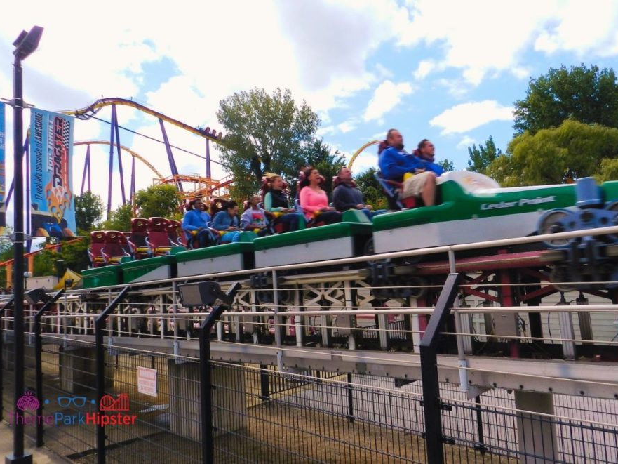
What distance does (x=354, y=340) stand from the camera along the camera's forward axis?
4.81 metres

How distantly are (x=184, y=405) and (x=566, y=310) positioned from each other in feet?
12.0

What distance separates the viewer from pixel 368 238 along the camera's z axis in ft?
16.5

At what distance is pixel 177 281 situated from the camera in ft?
21.0

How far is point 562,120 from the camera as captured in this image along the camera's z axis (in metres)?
27.5

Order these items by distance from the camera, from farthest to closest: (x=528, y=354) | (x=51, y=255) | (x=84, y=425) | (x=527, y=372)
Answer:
(x=51, y=255) → (x=84, y=425) → (x=528, y=354) → (x=527, y=372)

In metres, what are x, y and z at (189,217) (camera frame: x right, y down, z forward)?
(-1.82, -0.22, 7.67)

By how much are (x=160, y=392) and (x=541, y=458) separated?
3.49 meters

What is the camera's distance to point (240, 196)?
97.1 ft

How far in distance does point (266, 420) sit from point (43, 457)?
4767 mm

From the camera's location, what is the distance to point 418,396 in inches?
95.8

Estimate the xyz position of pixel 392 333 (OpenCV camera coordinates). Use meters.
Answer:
(1.19, 1.45, 7.12)

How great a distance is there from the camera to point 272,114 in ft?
98.4

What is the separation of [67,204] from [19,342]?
2170 mm

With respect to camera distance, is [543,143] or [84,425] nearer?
[84,425]

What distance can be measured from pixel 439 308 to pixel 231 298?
1.71m

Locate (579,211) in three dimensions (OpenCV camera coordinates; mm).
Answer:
(1898, -143, 3459)

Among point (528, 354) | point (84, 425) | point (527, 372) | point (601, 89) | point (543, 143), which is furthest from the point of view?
point (601, 89)

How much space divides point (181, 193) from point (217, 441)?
32.2 metres

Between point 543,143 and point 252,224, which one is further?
point 543,143

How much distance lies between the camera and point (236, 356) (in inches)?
215

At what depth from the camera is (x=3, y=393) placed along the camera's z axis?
9.49 m

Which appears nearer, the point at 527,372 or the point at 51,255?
the point at 527,372
